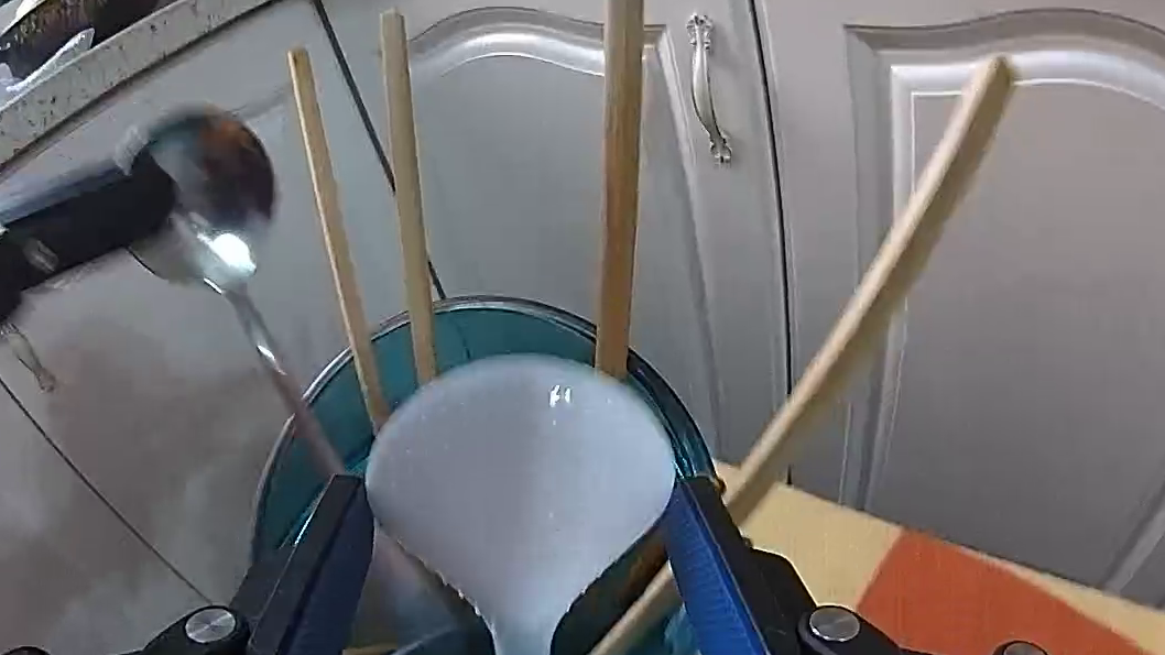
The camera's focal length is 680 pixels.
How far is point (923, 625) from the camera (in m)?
0.20
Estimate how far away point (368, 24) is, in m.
0.60
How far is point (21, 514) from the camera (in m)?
0.51
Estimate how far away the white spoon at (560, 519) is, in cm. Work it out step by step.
Physical size ≈ 4.5 cm
Opposite edges: (448, 581), (673, 458)
Apparent size = √((673 − 448)² + (581 − 458)²) = 256 px
Depth = focal length × physical size ÷ apparent size = 680 × 4.5 ÷ 256 = 12.0 cm
